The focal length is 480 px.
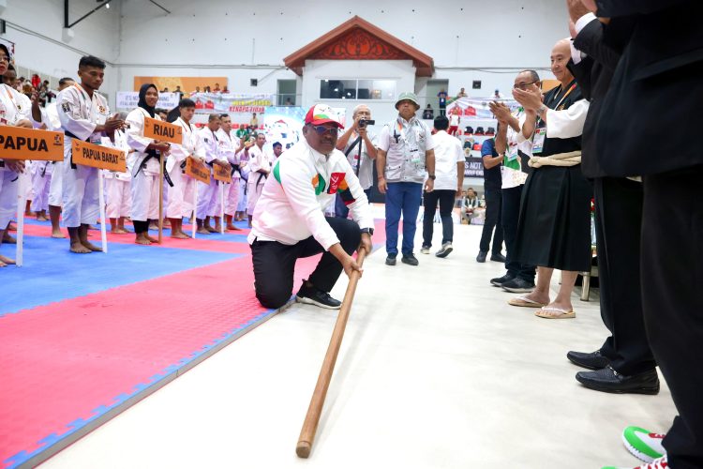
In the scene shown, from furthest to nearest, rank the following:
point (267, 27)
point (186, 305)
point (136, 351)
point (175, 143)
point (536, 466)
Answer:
point (267, 27) → point (175, 143) → point (186, 305) → point (136, 351) → point (536, 466)

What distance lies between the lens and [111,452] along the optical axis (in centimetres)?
117

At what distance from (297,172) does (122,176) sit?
173 inches

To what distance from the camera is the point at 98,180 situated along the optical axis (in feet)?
13.6

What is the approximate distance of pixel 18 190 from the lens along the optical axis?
138 inches

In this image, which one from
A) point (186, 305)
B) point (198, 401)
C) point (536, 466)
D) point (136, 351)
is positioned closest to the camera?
point (536, 466)

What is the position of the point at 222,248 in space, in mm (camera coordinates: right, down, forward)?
(-1377, 145, 5129)

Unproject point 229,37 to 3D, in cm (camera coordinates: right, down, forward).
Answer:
(-482, -775, 1894)

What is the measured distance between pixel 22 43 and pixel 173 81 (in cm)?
522

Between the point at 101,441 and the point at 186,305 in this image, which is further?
the point at 186,305

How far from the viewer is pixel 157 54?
64.1 ft

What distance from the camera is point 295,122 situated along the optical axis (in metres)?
16.1

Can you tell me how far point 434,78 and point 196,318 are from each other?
16.8 metres

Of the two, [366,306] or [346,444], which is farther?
[366,306]

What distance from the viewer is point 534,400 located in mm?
1612

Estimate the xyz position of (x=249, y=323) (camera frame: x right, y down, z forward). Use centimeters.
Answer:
(-48, 42, 229)

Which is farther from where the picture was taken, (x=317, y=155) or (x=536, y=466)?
(x=317, y=155)

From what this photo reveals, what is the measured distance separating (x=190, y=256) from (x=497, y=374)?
3251 mm

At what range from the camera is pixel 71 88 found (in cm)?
387

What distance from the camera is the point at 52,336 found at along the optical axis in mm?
1925

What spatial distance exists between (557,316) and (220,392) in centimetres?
199

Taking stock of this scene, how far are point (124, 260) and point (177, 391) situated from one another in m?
2.69

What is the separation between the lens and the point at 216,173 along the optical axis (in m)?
6.29
